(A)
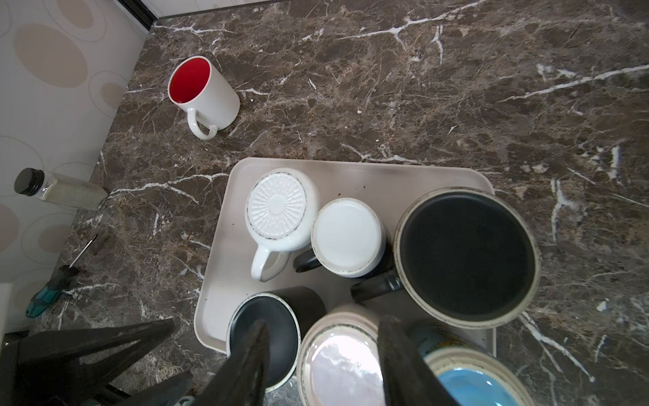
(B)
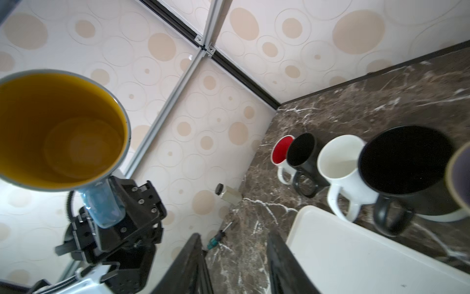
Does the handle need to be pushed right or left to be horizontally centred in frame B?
left

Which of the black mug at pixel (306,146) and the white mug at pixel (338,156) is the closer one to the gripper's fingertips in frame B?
white mug

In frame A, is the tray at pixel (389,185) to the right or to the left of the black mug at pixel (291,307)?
right

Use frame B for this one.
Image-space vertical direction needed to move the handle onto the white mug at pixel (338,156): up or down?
up

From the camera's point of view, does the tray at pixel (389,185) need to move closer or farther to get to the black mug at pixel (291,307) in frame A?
closer

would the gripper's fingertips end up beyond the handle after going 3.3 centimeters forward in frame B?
nope

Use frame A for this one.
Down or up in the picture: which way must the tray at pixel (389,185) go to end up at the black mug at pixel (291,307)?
down

